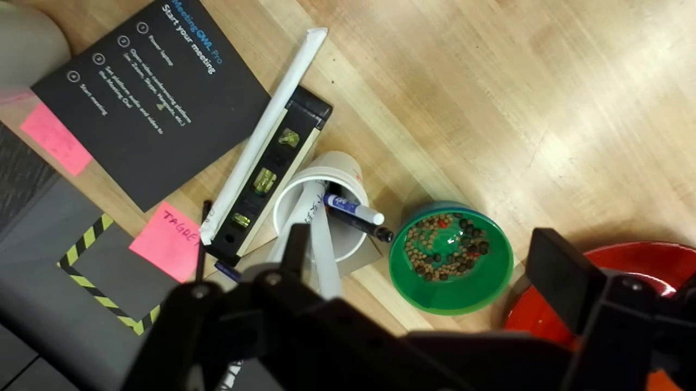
(1) Tell me how far into the scene the spot at (547, 176) sits, measured from the camera. Measure in mm. Number only.
Solution: 405
(2) Tell me how far into the scene the black card at (163, 109) sits, measured from the camera. Measure in mm. Number only.
Solution: 386
(3) Tell me how far into the scene the blue-and-white marker at (353, 208) sits, measured from the camera. Measure in mm. Number only.
Solution: 306
(4) Tell me how far into the scene the white rod at (261, 136) sits, measured from the camera. Measure in mm. Number only.
Solution: 395
(5) Tell me how far into the scene the spot at (516, 318) sits, measured from the camera. Measure in mm. Number only.
Solution: 452
(6) Tell me how far into the scene the spot at (172, 86) sits, measured from the camera. Measure in mm. Number only.
Solution: 383
